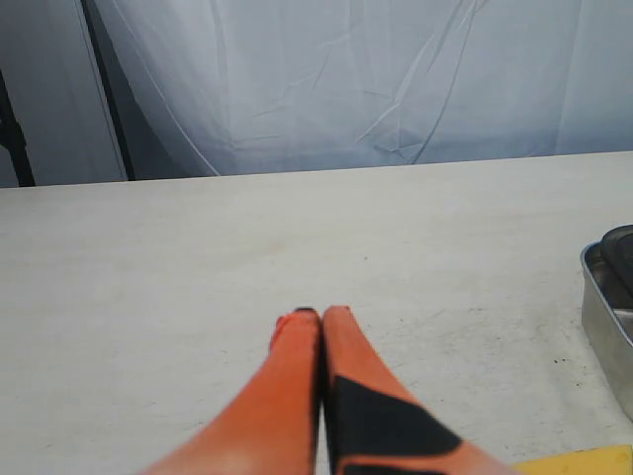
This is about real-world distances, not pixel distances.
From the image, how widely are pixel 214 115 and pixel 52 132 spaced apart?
27.2cm

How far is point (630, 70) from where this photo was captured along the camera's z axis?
713mm

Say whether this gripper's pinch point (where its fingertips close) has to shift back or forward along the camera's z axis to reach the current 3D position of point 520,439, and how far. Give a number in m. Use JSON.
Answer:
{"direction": "forward", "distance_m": 0.195}

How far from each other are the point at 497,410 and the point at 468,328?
0.266 ft

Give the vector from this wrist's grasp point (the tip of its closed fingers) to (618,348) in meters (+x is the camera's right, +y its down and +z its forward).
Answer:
(0.192, 0.053, 0.194)

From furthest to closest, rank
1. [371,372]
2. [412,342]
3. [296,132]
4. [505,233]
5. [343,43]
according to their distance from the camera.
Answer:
1. [296,132]
2. [343,43]
3. [505,233]
4. [412,342]
5. [371,372]

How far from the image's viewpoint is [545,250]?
499 mm

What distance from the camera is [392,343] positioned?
0.39 meters

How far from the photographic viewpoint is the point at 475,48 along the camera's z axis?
69.3 cm

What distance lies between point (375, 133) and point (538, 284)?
0.37 meters

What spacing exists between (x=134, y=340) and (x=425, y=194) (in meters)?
0.39

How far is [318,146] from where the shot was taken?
2.473 ft

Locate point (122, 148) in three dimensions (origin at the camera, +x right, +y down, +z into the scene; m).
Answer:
(-0.317, -0.109, 0.805)

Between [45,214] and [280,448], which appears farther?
[45,214]

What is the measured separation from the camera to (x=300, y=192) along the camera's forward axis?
64.5 cm

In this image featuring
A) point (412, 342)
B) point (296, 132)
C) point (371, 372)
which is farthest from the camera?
point (296, 132)

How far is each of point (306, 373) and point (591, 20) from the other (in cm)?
76.5

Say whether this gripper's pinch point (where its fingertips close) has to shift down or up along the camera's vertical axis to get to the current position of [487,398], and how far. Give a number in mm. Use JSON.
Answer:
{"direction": "down", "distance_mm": 96}

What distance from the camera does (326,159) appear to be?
76.5 cm

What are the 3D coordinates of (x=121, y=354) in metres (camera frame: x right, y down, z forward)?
(-0.157, 0.113, 0.398)

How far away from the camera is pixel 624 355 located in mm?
302

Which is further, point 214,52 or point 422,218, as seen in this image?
point 214,52

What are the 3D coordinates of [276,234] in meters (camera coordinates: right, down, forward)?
(-0.044, 0.021, 0.553)

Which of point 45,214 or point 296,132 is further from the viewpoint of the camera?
point 296,132

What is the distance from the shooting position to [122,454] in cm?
31.9

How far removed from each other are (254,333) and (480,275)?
22.0cm

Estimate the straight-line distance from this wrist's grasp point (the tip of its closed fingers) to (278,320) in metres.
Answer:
0.30
